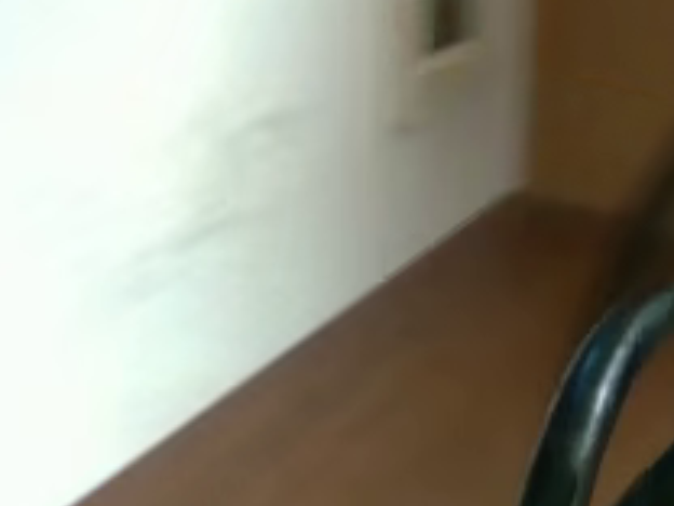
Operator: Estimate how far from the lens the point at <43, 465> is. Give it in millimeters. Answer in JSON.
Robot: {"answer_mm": 665}
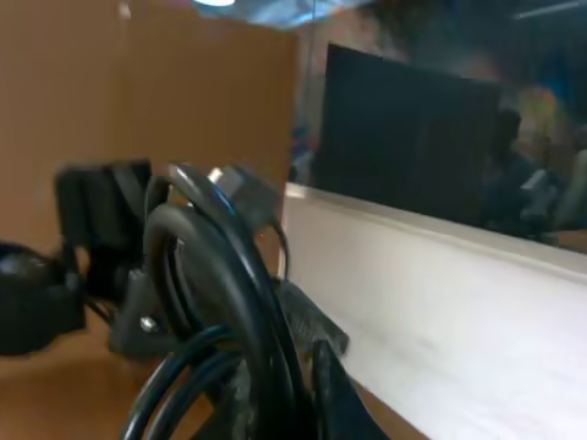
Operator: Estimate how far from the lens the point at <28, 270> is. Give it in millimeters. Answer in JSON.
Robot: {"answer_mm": 280}
